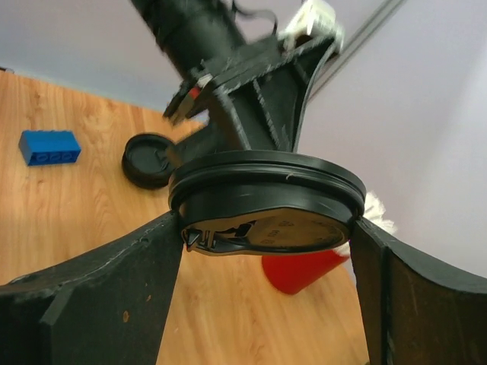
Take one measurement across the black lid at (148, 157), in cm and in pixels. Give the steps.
Actual span ≈ 9.7 cm
Edges: (148, 133), (148, 188)
Span in pixels = 188 - 133 = 55 px
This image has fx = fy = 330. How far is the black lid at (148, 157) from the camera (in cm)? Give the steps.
Depth = focal length · actual span / span in pixels = 330 · 9.7 / 55 = 58.2 cm
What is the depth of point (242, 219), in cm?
12.3
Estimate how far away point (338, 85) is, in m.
0.881
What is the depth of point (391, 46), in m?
0.784
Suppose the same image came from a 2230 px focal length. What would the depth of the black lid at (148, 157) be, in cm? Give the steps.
Depth = focal length · actual span / span in pixels = 2230 · 9.7 / 55 = 393.3 cm
